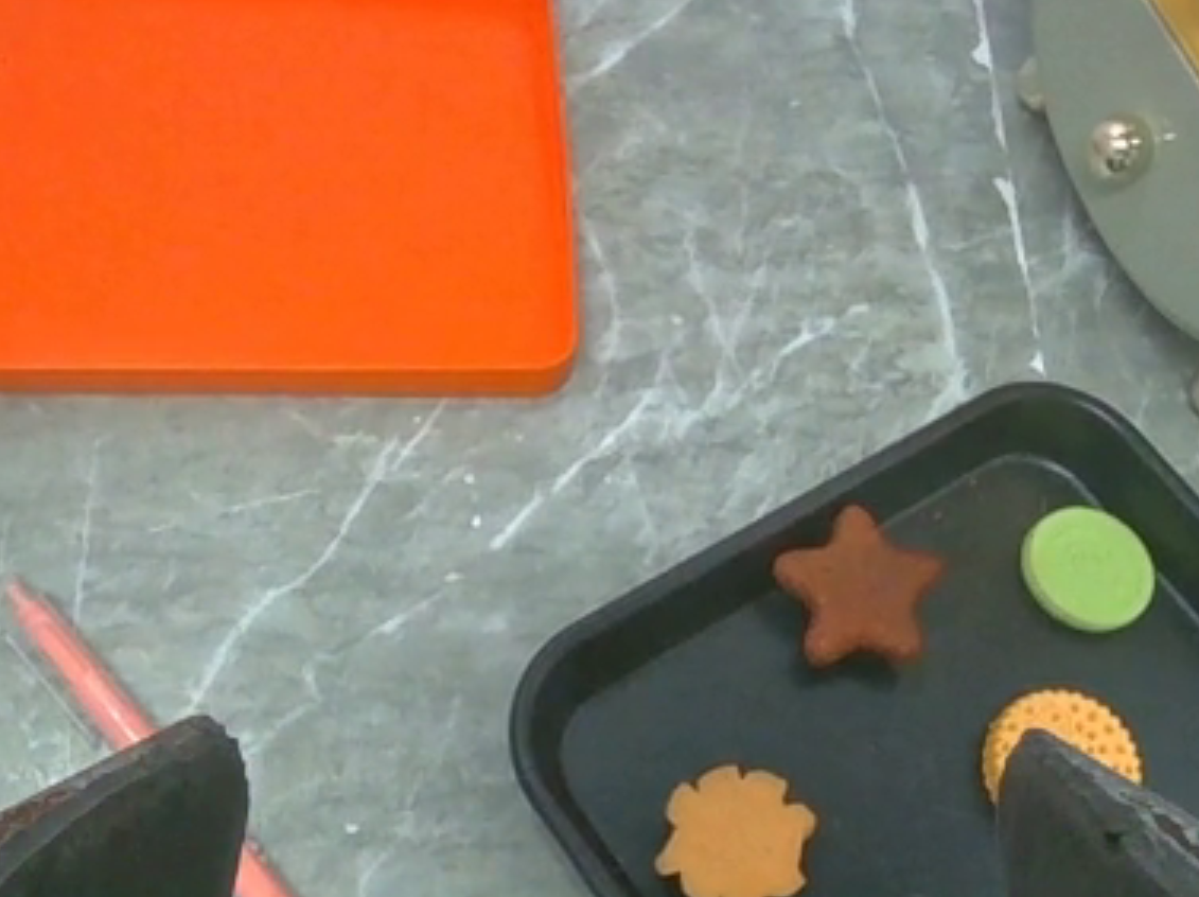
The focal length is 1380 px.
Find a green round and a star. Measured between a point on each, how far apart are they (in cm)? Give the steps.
Green round: pixel (1082, 551), depth ~ 45.2 cm
Star: pixel (857, 577), depth ~ 42.3 cm
Gap across the image ~ 7.9 cm
Depth gap = 45.2 - 42.3 = 2.9 cm
Distance = sqrt(gap across the image**2 + depth gap**2) = sqrt(7.9**2 + 2.9**2) = 8.4 cm
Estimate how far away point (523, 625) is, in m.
0.419
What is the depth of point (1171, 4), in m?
0.442
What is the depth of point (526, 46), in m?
0.528
